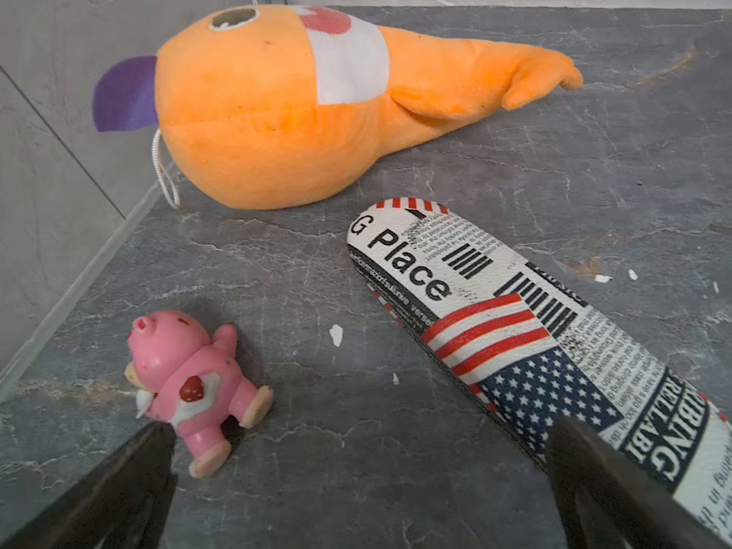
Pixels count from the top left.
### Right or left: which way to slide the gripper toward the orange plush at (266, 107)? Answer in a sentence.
With the gripper as reference, the orange plush at (266, 107) sits to the left.

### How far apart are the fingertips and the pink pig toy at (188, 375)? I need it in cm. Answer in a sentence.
Measured at the fingertips, my distance to the pink pig toy at (188, 375) is 8.3 centimetres.

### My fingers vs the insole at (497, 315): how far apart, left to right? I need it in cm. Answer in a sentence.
I need to move sideways to line up with the insole at (497, 315), and the move is 5.1 centimetres to the right.

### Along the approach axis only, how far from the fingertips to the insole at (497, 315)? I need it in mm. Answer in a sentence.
The remaining forward travel before the fingers are even with the insole at (497, 315) is 52 millimetres.

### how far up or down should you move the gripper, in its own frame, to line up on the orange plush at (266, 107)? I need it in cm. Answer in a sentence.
The up/down move of the end effector in its own frame that lines it up with the orange plush at (266, 107) is 6.0 centimetres up.

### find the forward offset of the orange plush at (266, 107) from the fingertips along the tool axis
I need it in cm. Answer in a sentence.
The forward distance from the fingertips along the gripper's axis to the orange plush at (266, 107) is 10.4 centimetres.

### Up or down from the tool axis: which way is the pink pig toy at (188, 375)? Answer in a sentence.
To aim directly at the pink pig toy at (188, 375), the end effector must shift, in its own frame, down.

